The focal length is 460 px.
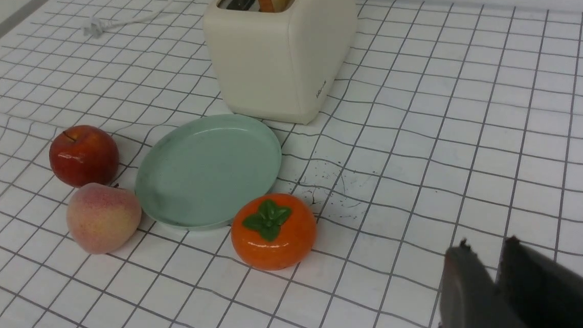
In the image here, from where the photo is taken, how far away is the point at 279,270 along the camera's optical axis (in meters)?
0.497

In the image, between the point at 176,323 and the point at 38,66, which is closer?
the point at 176,323

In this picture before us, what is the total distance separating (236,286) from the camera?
1.623 feet

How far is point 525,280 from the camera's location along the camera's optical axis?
9.2 cm

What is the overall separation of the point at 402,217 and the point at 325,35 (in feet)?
0.833

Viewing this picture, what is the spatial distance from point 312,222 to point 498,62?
1.254 ft

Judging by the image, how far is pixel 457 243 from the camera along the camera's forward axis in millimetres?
479

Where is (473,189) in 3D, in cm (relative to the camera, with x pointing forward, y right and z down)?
(51.9, 20.5, 2.9)

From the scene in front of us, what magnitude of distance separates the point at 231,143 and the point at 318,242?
204mm

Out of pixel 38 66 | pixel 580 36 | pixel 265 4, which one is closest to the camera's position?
pixel 265 4

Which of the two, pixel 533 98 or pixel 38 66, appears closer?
pixel 533 98

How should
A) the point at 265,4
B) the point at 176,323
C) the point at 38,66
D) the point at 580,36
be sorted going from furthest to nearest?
the point at 38,66
the point at 580,36
the point at 265,4
the point at 176,323

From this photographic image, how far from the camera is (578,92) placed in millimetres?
587

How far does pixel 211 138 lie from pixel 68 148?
178mm

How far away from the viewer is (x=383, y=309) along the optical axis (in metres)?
0.446

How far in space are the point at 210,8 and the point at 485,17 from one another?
44.4cm

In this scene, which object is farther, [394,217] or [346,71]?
[346,71]

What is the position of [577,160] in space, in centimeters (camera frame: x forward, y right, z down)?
(51.8, 32.3, -0.3)

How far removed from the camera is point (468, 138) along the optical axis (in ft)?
1.871

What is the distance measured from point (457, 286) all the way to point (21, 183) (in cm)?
71.5

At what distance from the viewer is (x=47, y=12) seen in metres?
1.045

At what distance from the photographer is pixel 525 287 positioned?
0.299 ft

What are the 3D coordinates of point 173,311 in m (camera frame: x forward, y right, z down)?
(0.489, -0.124, 0.155)
